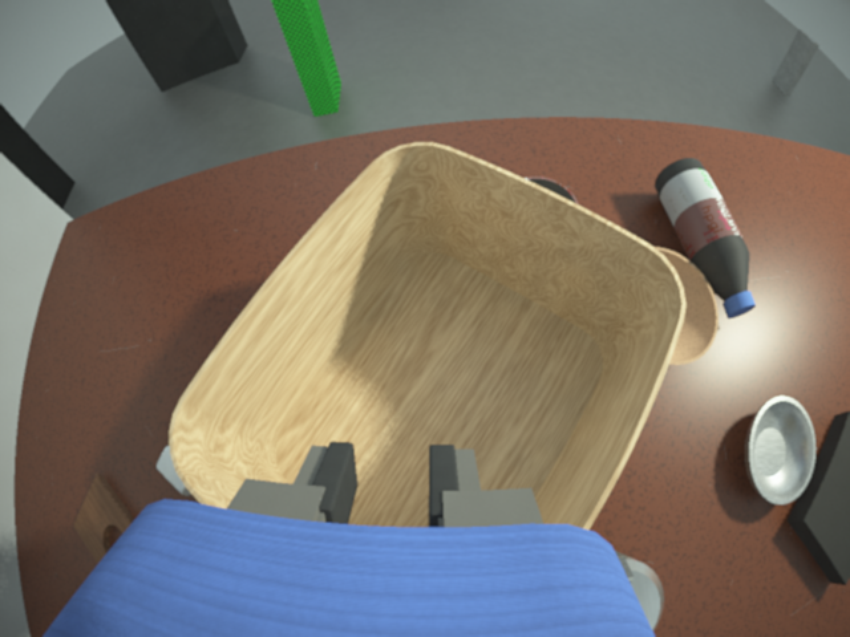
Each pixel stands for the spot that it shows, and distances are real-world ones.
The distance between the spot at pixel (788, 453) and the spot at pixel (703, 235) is 0.220 metres.
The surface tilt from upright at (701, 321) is 45 degrees.
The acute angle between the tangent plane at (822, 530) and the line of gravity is 90 degrees.
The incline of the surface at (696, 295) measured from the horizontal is 45 degrees.
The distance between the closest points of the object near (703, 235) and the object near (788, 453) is 0.081 metres.
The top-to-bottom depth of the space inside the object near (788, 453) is 0.021 metres.
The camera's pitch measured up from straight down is 23 degrees.
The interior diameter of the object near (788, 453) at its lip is 0.087 metres.
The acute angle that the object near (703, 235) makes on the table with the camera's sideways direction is 83 degrees.
